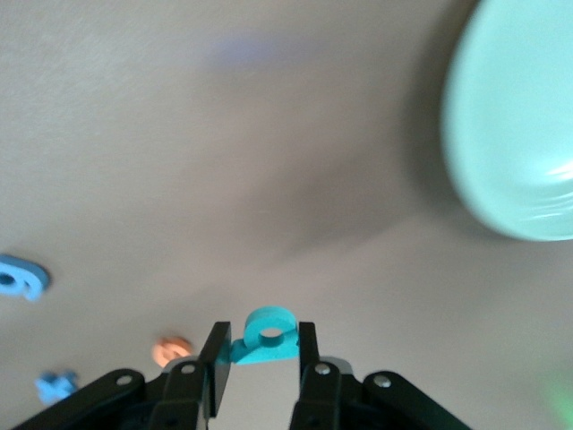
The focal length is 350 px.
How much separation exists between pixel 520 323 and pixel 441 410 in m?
0.27

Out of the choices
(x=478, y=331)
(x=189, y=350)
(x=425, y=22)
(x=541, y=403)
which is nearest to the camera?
(x=425, y=22)

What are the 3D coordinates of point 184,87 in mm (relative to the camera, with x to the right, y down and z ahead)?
(-57, -71, 190)

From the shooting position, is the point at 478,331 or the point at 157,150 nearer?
the point at 157,150

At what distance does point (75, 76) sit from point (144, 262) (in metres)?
0.12

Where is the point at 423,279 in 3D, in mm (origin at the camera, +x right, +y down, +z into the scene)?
(106, 50, 270)

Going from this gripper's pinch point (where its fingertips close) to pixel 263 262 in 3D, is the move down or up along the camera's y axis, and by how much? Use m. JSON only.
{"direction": "up", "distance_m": 0.028}

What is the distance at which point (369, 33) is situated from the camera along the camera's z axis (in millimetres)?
189

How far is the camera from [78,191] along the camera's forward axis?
0.21m

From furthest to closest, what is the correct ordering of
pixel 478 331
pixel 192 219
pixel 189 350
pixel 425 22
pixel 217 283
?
pixel 478 331, pixel 189 350, pixel 217 283, pixel 192 219, pixel 425 22

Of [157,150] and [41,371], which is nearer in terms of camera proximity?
[157,150]

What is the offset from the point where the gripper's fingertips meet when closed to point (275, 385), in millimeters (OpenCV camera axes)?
(-1, 88, 138)

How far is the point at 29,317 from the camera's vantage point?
242 millimetres

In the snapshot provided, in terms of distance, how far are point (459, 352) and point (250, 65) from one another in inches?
11.73

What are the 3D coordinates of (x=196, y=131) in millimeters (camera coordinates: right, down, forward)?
(-54, -49, 201)

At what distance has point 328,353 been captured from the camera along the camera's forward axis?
0.29m

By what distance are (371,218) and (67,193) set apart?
0.636ft

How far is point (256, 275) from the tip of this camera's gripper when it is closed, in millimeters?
88

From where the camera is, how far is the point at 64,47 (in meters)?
0.17

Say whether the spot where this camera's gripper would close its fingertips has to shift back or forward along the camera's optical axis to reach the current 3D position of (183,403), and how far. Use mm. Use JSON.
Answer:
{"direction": "back", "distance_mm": 70}

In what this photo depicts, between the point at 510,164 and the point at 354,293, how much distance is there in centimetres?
14.0

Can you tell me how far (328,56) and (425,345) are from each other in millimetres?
251

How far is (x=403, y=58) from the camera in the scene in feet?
0.64

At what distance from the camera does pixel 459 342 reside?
307 mm

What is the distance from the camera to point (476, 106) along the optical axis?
8.16 inches

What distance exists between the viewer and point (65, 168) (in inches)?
7.92
